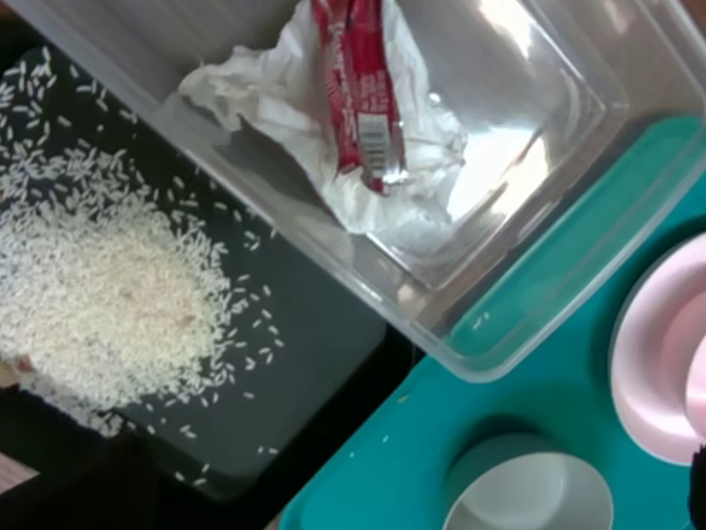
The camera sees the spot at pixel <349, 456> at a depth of 38.1 cm.
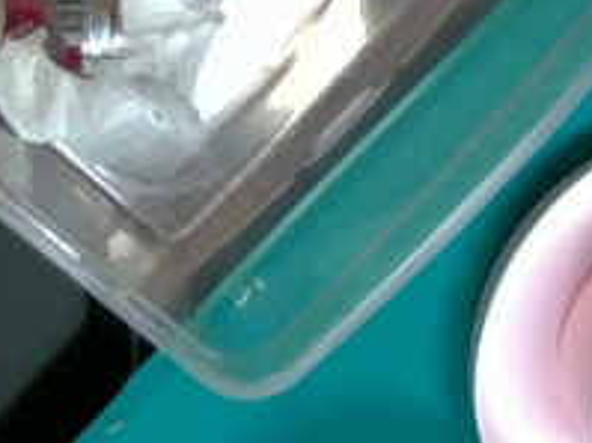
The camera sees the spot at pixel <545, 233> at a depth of 39.3 cm.
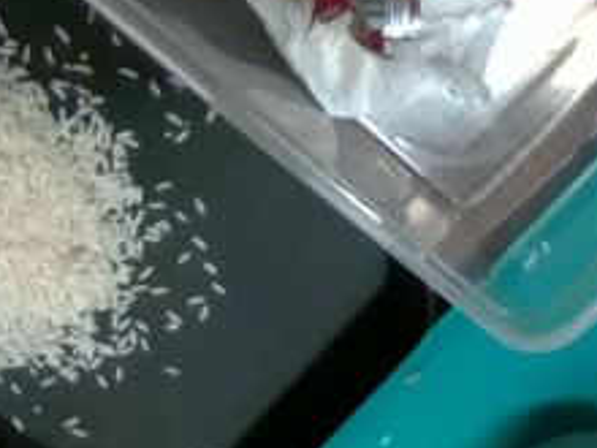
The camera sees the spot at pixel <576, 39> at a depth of 32.8 cm.
